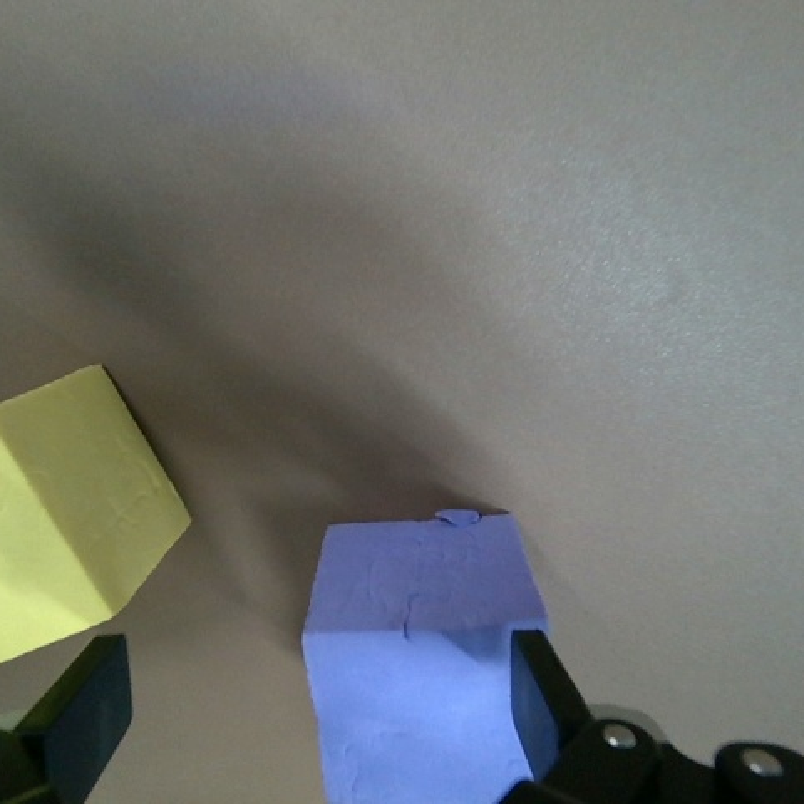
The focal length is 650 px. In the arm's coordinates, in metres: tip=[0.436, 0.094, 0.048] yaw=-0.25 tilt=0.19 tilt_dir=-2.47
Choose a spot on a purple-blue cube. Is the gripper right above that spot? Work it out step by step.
Purple-blue cube: at (421, 645)
Spot straight below the gripper: (321, 640)
Gap right in the picture: about 0.025 m
Gap up in the picture: about 0.006 m
Picture right, in the arm's axes = (cos(yaw), sin(yaw)) = (cos(-0.25), sin(-0.25)) = (0.969, -0.247)
Picture up, in the arm's axes = (-sin(yaw), cos(yaw)) = (0.247, 0.969)
Move = gap right * picture right + gap up * picture up = 0.025 * (0.969, -0.247) + 0.006 * (0.247, 0.969) = (0.026, 0.000) m
Target = tip + move = (0.436, 0.094) + (0.026, 0.000) = (0.462, 0.094) m
Distance to move = sqrt(0.026^2 + 0.000^2) = 0.026 m
Lined up (within 0.02 m)? 0.026 >= 0.02, so no
